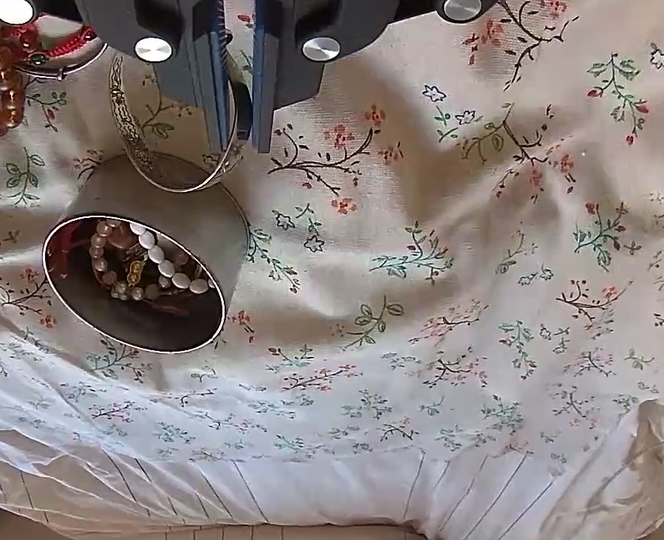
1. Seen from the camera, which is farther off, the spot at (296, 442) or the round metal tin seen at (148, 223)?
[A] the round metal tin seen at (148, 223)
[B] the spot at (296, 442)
B
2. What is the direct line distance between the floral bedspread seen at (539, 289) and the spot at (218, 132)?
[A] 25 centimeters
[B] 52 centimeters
A
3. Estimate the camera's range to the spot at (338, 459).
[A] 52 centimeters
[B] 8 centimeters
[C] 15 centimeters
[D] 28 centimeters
A
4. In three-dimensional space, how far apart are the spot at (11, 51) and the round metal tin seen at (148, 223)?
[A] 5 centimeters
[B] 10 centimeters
B
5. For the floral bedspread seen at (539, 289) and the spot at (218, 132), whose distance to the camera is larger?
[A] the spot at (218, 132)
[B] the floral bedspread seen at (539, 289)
B
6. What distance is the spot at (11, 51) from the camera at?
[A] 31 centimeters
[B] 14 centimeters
B
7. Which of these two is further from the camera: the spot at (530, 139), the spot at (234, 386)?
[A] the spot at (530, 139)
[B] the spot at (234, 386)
B
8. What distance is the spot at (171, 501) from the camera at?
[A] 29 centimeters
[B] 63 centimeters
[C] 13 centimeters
B
